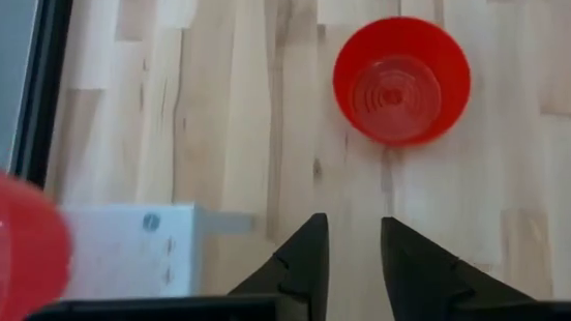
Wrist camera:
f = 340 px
How far is it from the fingertips to the red bowl located at [401, 68]?
(A) 13.3 cm
(B) 26.3 cm
Answer:
(B) 26.3 cm
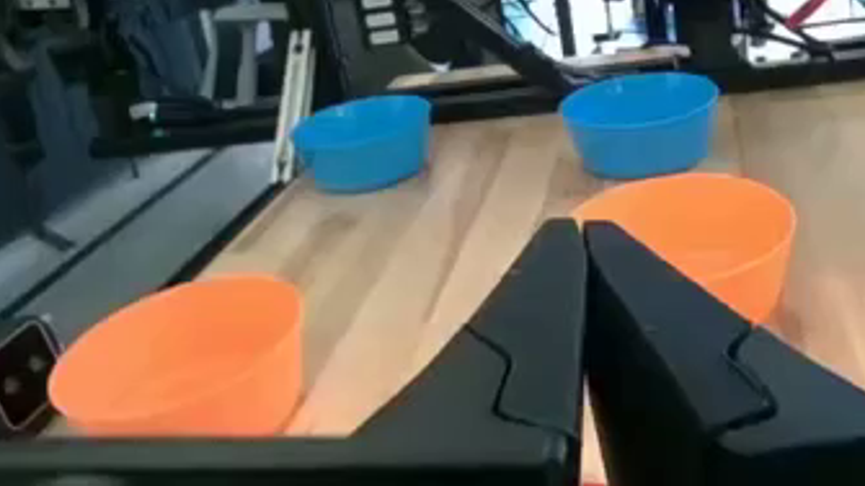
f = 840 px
How far is it from the fingertips to the orange bowl located at [187, 363]?
(A) 8.5 cm
(B) 18.6 cm
(C) 3.9 cm
(D) 40.6 cm
Answer:
(D) 40.6 cm
